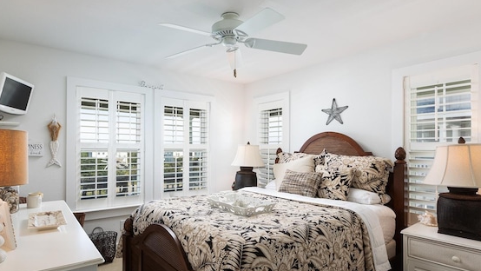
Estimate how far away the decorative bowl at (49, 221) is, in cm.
201.4
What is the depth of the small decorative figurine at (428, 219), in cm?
249.6
